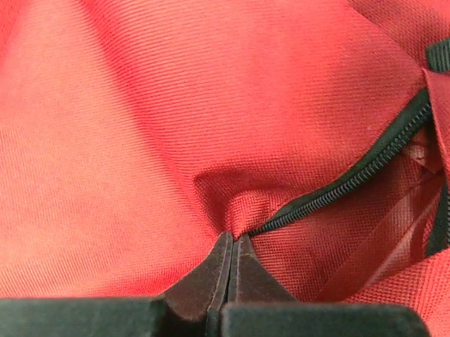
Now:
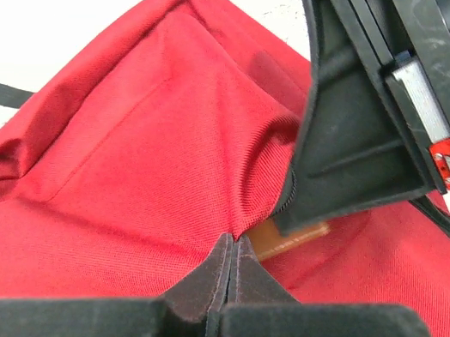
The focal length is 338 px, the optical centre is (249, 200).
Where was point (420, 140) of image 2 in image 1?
moved
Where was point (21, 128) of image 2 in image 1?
out of view
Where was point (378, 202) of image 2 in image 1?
moved
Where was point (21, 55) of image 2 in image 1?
out of view
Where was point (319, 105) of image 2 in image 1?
moved
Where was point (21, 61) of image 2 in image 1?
out of view
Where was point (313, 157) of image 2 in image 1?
moved
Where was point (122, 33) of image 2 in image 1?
out of view
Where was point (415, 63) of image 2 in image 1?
out of view
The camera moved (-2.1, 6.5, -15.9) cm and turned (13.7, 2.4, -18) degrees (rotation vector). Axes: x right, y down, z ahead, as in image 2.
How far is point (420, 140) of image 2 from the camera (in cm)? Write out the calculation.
In image 1: it moved, so can't triangulate
Estimated depth ≈ 12.1 cm
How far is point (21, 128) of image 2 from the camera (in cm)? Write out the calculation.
In image 1: out of view, so can't triangulate
Estimated depth ≈ 23.5 cm
